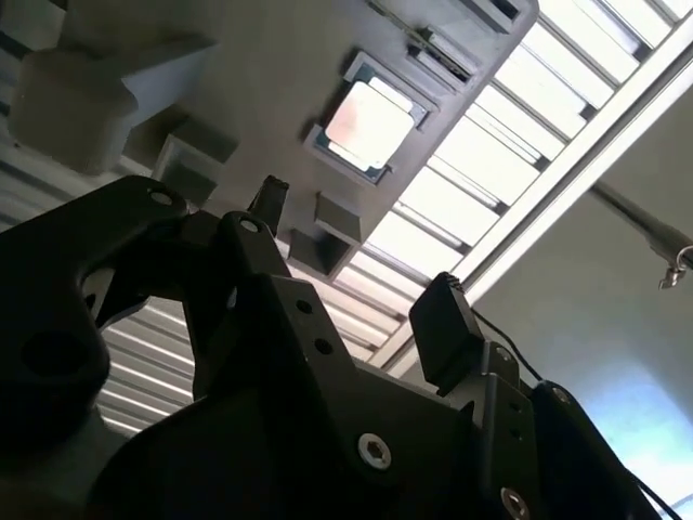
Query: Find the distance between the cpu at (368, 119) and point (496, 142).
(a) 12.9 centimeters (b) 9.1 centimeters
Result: (b)
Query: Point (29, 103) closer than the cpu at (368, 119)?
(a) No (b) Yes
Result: (b)
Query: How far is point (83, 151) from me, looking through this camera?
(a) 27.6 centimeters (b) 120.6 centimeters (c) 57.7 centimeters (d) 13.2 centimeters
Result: (d)
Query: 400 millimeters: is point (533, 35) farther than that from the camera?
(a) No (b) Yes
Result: (a)
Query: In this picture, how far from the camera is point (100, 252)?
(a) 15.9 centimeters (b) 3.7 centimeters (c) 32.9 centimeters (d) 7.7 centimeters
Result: (d)
